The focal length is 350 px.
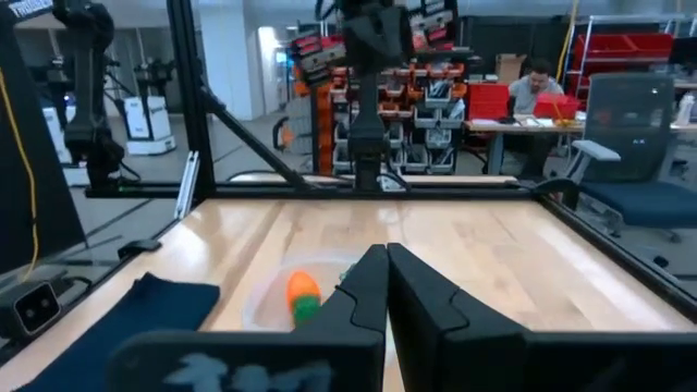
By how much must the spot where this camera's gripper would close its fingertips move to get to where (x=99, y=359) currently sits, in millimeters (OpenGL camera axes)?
(-256, -141, -233)

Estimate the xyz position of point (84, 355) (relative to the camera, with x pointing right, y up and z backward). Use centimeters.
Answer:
(-26.4, -15.7, -34.6)

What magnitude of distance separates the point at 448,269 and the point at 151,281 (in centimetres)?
40.7

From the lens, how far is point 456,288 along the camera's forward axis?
73 millimetres

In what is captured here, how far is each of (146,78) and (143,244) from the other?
4.192 metres

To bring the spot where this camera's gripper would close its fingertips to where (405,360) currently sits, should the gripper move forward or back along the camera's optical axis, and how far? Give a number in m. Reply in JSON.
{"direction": "back", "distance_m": 0.030}

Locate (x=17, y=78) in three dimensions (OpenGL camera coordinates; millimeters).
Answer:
(-1883, 677, -1979)

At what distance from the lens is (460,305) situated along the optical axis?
2.55 inches

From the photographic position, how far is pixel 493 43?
4085 mm

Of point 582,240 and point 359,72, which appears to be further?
point 582,240

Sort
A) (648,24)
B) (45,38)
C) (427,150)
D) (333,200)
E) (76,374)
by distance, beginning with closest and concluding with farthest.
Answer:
(76,374) < (333,200) < (427,150) < (45,38) < (648,24)

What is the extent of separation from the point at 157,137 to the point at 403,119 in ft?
9.969

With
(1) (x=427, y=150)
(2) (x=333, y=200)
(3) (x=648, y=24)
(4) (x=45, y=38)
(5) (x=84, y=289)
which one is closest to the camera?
(5) (x=84, y=289)

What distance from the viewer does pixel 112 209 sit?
2.990 meters

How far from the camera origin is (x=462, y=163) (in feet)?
10.103

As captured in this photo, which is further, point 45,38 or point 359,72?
point 45,38

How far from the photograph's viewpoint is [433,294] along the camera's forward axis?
0.070 meters

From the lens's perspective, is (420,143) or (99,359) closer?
(99,359)

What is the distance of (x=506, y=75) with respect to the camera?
327.6 cm

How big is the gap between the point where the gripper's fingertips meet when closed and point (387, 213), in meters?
0.632

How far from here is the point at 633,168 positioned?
7.557 feet

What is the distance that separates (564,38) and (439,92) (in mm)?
2701

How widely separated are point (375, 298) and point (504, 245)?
59.3cm

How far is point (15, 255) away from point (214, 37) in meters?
3.800

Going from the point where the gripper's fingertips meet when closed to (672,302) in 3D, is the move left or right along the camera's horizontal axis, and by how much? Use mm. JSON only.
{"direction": "right", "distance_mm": 401}

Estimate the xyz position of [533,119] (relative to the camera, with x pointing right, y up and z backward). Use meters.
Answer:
(1.453, 0.624, -2.763)

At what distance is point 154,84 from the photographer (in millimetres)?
3981
